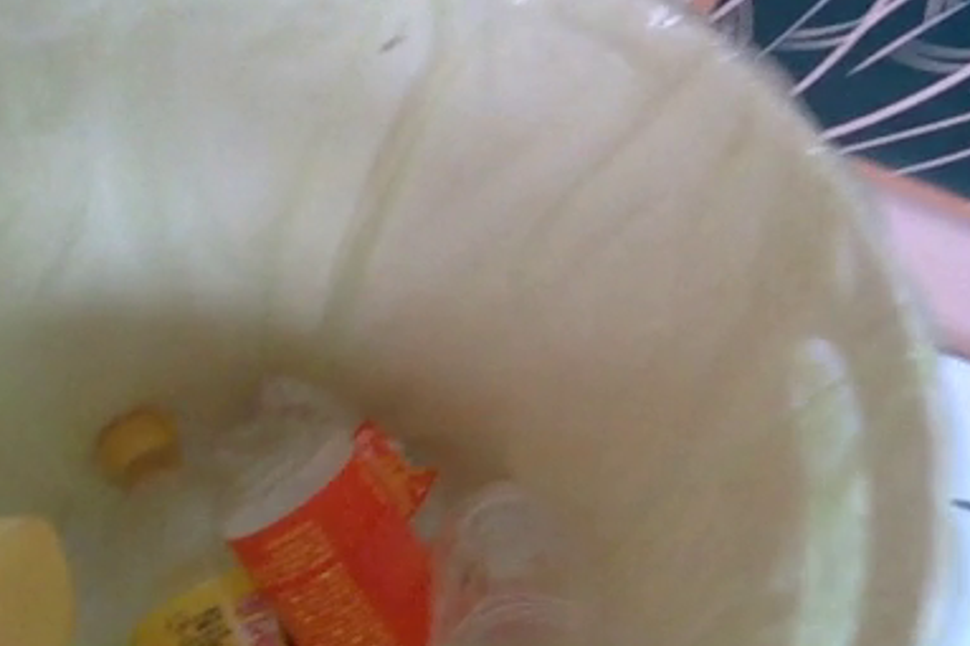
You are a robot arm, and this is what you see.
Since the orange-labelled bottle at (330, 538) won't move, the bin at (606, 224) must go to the left in the image to meet it.
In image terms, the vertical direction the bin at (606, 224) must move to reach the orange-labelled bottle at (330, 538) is down.
